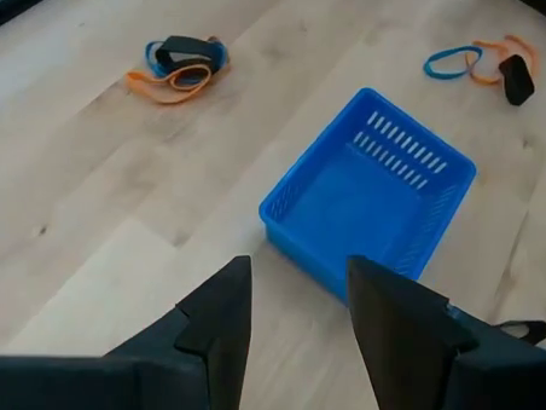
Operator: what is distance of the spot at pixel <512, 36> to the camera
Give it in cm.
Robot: Its depth is about 48.2 cm.
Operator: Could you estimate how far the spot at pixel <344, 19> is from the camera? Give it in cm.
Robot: I'd estimate 43.5 cm.
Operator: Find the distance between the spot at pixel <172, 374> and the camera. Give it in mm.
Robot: 42 mm or so.
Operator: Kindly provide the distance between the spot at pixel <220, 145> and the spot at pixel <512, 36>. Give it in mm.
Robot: roughly 397 mm
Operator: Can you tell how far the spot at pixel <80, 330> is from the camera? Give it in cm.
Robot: Around 25.8 cm.
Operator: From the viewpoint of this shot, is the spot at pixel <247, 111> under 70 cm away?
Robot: yes
